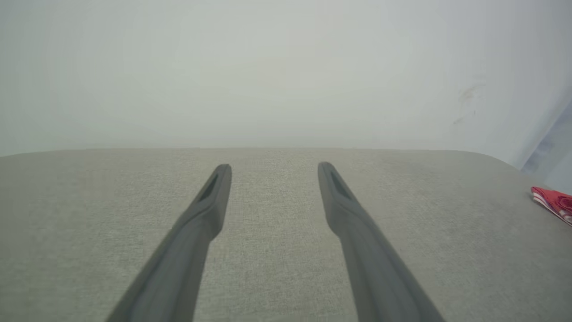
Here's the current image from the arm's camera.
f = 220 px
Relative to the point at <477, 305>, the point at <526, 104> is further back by 53.0 cm.
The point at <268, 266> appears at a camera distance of 20.8 cm.
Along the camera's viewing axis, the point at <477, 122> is 72.1 cm out.
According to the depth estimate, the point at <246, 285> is 19.1 cm from the camera.
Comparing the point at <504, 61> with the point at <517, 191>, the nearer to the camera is the point at <517, 191>.
